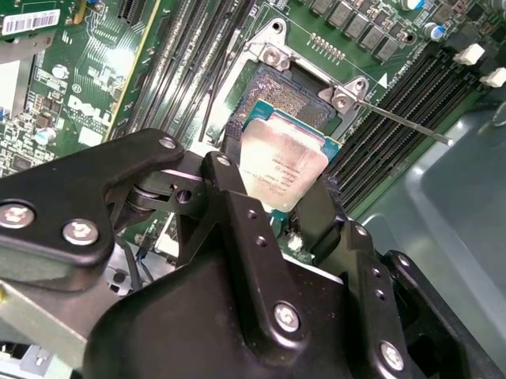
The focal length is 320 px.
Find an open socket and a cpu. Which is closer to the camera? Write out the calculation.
Open socket: at (278, 98), depth ≈ 17.7 cm
Cpu: at (284, 166), depth ≈ 14.8 cm
Compare the depths: 14.8 < 17.7
Answer: cpu
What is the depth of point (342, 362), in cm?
6.7
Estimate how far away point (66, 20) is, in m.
0.143
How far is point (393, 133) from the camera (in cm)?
18.8
